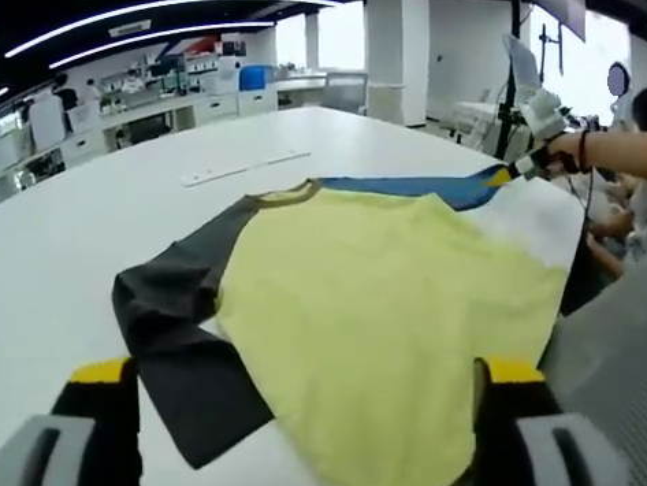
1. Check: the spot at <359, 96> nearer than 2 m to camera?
no
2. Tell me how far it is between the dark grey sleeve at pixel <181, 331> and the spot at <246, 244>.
around 148 mm
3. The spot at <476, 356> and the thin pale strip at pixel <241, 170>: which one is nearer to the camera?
the spot at <476, 356>
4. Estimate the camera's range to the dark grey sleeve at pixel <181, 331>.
around 222 mm
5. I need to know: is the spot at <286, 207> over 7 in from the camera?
yes
